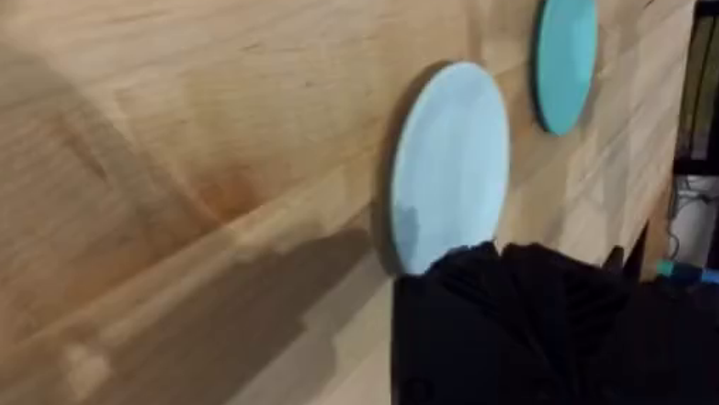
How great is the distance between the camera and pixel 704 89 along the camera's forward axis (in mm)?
1183

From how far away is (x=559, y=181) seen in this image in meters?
0.410

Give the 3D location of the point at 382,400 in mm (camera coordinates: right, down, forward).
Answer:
(11, 95, 246)

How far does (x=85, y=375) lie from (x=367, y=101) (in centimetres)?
13.1

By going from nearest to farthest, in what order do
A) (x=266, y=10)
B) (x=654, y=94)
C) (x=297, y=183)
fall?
(x=266, y=10)
(x=297, y=183)
(x=654, y=94)

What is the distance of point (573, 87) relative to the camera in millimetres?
378

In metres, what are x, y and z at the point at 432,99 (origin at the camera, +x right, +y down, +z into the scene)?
(0.032, -0.045, 0.226)

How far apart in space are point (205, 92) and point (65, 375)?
0.263ft

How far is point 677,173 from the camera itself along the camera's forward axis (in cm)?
124.5

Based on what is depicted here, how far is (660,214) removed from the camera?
202.6 cm

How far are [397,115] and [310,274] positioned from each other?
0.077 metres

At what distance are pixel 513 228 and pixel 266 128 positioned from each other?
0.751ft

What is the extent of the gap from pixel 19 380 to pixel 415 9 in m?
0.187

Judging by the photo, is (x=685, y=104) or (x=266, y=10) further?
(x=685, y=104)

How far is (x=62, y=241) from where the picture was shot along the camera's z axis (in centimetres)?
12.2

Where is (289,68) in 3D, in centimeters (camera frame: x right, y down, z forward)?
(-2.2, -4.3, 16.9)

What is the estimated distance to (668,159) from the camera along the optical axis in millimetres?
864

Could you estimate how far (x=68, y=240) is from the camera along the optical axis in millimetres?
123

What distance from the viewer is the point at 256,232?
0.168 meters

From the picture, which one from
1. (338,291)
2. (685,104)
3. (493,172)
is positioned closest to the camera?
(338,291)

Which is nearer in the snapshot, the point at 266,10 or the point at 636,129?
the point at 266,10

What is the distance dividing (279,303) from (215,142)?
62mm

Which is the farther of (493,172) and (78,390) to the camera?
(493,172)
